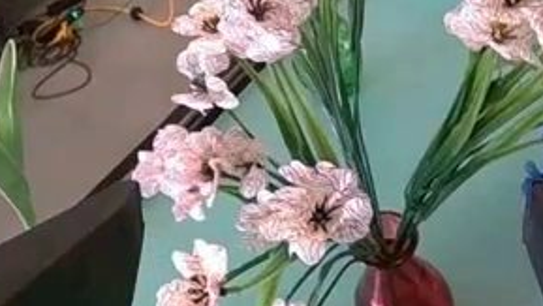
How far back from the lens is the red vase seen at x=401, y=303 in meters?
around 0.41 meters
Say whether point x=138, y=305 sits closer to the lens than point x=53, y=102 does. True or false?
true
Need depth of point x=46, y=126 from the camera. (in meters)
around 2.43 meters
